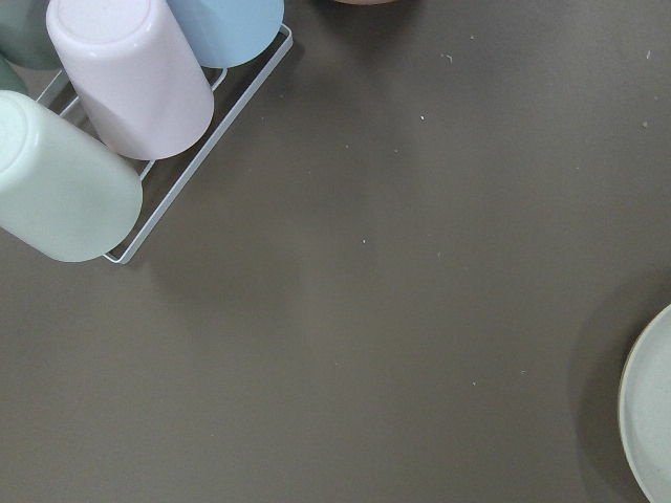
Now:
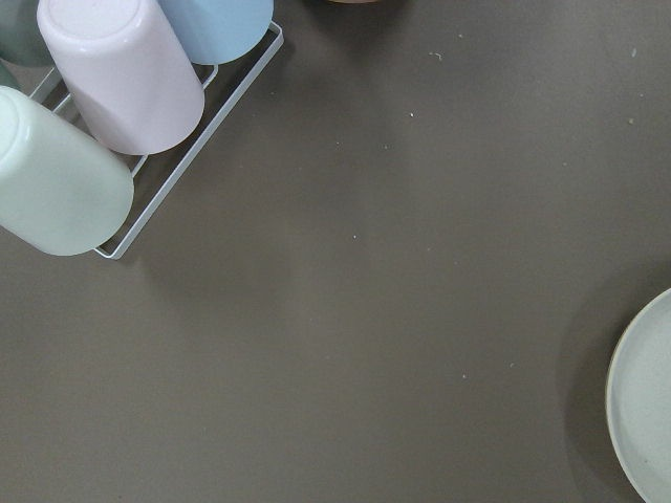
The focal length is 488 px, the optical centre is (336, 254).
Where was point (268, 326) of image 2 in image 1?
[276, 331]
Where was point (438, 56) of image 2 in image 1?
[449, 57]
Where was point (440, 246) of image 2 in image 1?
[450, 251]
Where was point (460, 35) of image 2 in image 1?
[472, 36]
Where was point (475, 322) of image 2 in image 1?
[485, 328]
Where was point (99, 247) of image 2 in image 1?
[108, 253]
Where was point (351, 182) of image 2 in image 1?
[360, 186]
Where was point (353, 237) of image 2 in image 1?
[362, 242]
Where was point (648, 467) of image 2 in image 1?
[660, 477]
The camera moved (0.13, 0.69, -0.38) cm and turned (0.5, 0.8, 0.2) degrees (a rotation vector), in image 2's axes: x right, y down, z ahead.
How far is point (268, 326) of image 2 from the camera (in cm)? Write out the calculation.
Match in image 1: (276, 331)
Lens distortion: small
With the camera's turn undone = (276, 331) rotated by (-0.5, -0.8, -0.2) degrees = (269, 336)
Disparity in y = 336 - 326 = 10 px
Pixels from centre = 336 - 254 = 82 px
Depth = (focal length * move down - pixels from centre * move ahead) / disparity = (488 * 0.69 - 82 * (-0.38)) / 10 = (336.72 - (-31.16)) / 10 = 367.88 / 10 = 36.8 cm
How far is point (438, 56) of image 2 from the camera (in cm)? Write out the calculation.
Match in image 1: (449, 57)
Lens distortion: small
With the camera's turn undone = (449, 57) rotated by (-0.5, -0.8, -0.2) degrees = (441, 62)
Disparity in y = 62 - 56 = 6 px, too small to triangulate
Depth ≈ 38.5 cm
